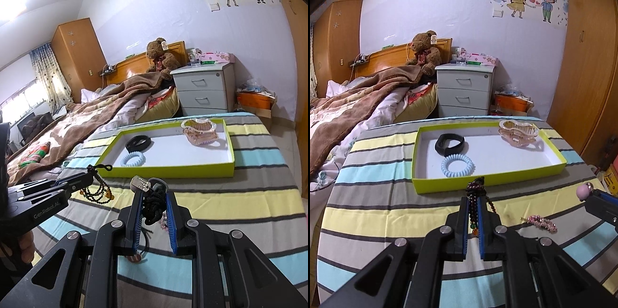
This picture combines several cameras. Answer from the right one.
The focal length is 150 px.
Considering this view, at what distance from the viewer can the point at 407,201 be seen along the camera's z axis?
19.8 cm

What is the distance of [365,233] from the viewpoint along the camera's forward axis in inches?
5.90

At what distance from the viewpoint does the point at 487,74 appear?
856 mm

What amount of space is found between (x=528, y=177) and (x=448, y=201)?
137 millimetres

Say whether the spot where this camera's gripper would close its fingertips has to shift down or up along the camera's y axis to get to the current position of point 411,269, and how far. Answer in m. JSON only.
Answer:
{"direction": "down", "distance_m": 0.019}

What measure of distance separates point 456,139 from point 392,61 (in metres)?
1.65

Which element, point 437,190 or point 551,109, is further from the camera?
point 551,109

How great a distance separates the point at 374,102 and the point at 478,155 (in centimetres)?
68.9

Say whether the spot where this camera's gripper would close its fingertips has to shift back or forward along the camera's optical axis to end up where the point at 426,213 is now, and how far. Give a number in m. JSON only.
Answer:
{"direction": "forward", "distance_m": 0.059}

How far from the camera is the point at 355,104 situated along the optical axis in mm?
723

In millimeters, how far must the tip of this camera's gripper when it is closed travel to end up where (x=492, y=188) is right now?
104

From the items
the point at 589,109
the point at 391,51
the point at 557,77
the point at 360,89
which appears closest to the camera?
the point at 589,109

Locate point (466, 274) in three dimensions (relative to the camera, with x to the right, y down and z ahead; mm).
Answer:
(0, 138, 124)

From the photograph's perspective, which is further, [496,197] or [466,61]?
[466,61]

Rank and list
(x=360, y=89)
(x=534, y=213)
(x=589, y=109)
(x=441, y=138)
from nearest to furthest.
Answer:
(x=534, y=213) < (x=441, y=138) < (x=589, y=109) < (x=360, y=89)

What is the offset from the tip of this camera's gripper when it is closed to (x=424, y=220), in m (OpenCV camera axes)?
(-0.063, 0.046, 0.051)

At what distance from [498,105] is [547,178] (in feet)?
3.29

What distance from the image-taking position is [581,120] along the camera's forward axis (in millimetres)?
651

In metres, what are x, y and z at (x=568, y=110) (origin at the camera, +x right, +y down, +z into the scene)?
(0.755, -0.336, 0.832)

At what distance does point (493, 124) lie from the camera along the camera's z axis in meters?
0.33

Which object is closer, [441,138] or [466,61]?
[441,138]

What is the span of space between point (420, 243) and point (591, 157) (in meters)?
0.95

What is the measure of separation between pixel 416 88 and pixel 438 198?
96.3 cm

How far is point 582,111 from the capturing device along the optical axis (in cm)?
62.5

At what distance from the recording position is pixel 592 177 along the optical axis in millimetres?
240

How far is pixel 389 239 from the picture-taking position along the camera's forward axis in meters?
0.15

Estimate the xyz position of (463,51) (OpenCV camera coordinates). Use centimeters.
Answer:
(-2.3, -98.9, 113.9)
